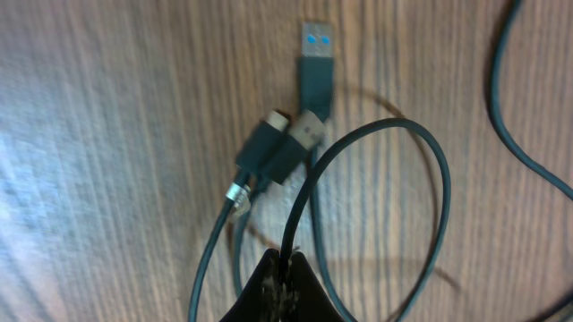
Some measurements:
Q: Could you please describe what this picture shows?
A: Dark cables with plugs on their ends lie loosely on a wood-grain surface, with part of a black gripper at the bottom edge.
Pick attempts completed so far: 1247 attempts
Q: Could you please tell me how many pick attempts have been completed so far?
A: So far, 1247 pick attempts have been completed.
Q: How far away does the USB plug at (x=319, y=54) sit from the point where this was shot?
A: About 4.6 inches.
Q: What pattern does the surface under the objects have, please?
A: Streaky wood grain
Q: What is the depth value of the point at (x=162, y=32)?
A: About 4.2 inches.
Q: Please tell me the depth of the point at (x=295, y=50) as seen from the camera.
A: About 4.7 inches.
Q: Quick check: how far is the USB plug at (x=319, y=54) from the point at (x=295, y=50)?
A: About 0.4 inches.
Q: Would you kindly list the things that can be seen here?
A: Cables, plugs, a tabletop, a black gripper
